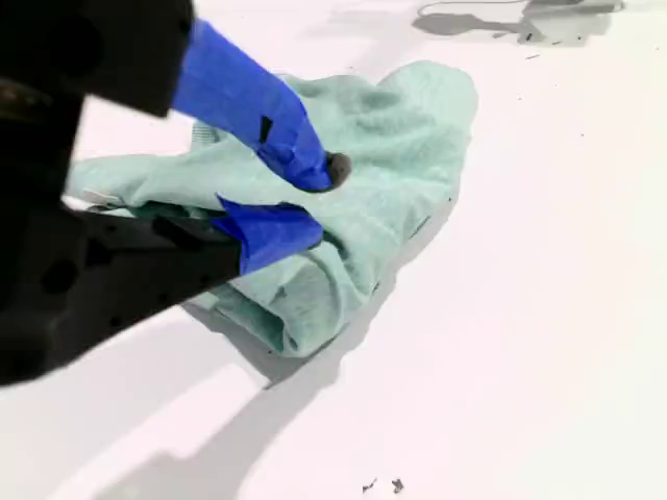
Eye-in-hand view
Find the distance between the smooth tabletop near [542, 311] and the camera. Reply in plain English.
Answer: 16.5cm.
Find the distance between the surface at [267, 352] and the camera. Reply in plain English.
Answer: 15.5cm.
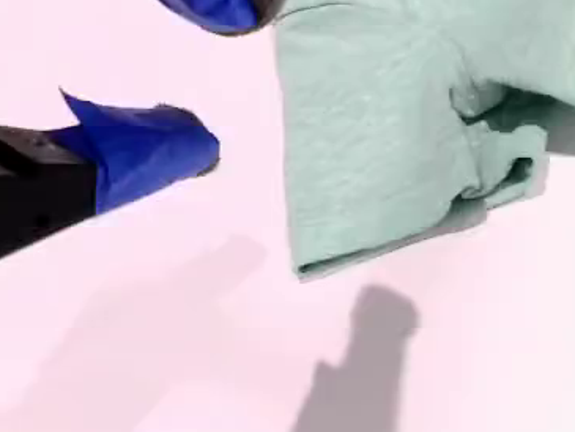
Find the distance between the surface at [22, 267] and the camera. Reply in plain English.
Answer: 24.9cm.
Find the distance between the surface at [125, 65] and the camera. Reply in plain English.
Answer: 25.2cm.
